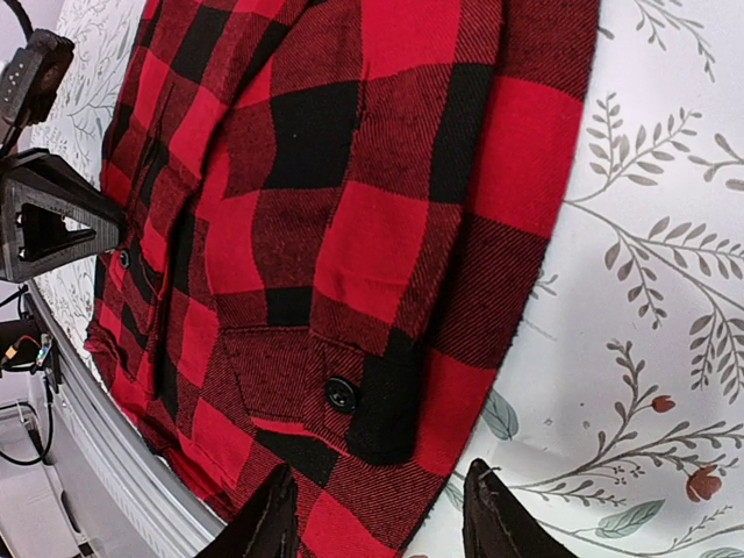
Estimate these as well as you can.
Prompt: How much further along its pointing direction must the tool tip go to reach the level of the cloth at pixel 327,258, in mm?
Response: 40 mm

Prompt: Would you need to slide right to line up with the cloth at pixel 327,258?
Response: no

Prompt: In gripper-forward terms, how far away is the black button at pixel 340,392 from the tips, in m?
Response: 0.03 m

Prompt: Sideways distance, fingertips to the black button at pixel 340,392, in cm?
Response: 1 cm to the left

